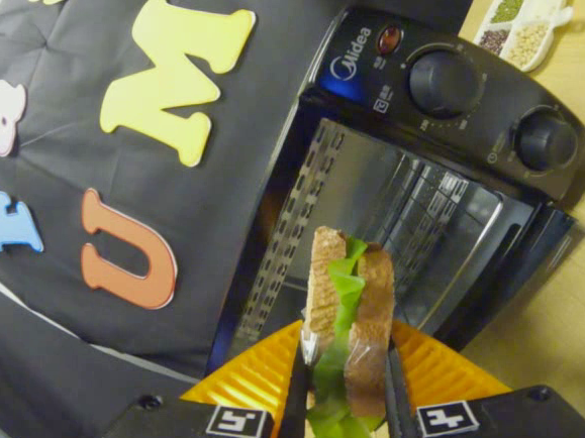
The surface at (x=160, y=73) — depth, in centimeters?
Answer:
57.4 cm.
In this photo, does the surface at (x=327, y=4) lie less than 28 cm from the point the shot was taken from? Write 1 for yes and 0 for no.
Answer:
0
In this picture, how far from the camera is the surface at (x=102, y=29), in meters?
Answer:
0.542 m.
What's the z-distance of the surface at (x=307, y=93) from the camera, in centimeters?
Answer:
12.8 cm.
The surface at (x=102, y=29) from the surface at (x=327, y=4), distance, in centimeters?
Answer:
52.8 cm.
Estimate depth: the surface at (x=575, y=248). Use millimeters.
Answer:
144 mm.
